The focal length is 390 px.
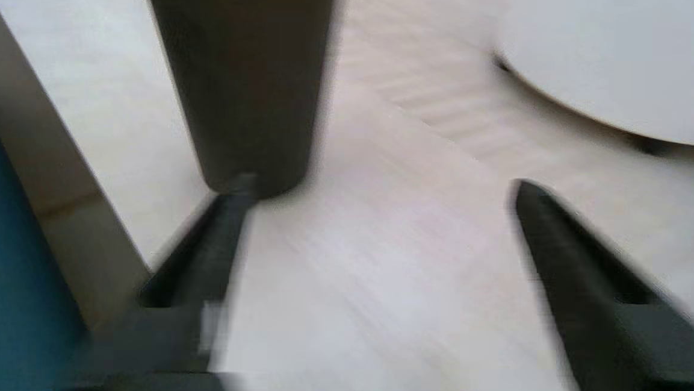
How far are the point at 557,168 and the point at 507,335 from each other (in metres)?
0.143

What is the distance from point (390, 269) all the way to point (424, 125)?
0.446 ft

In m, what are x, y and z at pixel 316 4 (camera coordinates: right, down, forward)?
(-0.012, -0.077, 0.159)

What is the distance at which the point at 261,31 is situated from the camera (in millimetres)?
155

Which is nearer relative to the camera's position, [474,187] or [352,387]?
[352,387]

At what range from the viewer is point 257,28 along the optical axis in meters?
0.153

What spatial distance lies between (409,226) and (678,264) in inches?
5.77

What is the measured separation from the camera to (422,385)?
5.79 inches

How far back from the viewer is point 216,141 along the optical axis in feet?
0.645

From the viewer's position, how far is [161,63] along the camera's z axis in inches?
12.84

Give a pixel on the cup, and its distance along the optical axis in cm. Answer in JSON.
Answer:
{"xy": [242, 81], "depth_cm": 16.9}

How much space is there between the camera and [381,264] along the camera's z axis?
0.188 meters

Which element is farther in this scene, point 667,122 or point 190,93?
point 667,122

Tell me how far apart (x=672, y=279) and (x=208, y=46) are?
0.822ft

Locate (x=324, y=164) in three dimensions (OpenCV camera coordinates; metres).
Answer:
(-0.014, -0.019, 0.241)

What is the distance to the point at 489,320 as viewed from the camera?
0.171 m

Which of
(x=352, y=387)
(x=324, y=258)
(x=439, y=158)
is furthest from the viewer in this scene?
(x=439, y=158)

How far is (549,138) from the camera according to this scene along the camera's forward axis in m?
0.289
